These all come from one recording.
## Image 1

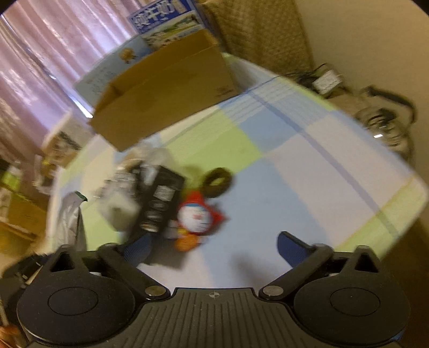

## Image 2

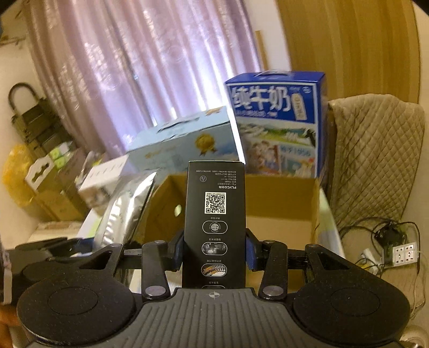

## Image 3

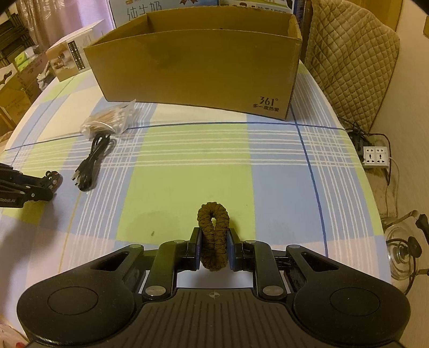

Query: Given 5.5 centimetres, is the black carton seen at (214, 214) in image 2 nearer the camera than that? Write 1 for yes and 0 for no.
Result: 0
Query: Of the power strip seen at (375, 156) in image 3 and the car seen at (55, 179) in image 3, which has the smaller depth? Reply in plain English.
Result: The car, it seems.
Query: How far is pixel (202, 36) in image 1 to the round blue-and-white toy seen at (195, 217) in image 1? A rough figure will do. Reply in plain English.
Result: About 50 centimetres.
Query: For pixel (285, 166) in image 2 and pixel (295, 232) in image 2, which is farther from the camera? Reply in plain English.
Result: Pixel (285, 166) in image 2 is the farther one.
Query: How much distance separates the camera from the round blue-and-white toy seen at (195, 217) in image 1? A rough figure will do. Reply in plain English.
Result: It's roughly 24 centimetres from the lens.
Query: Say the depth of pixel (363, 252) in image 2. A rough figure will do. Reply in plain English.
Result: Estimated at 55 centimetres.
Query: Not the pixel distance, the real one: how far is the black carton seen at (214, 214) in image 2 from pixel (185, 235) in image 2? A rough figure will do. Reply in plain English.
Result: Looks like 2 centimetres.
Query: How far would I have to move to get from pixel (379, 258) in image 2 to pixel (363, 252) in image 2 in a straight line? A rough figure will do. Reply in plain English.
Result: Around 8 centimetres, point to point.
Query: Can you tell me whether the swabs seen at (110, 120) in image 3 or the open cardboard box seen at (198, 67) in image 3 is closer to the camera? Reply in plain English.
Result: The open cardboard box sits closer.
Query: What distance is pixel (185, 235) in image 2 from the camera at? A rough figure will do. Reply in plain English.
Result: Estimated at 12 centimetres.
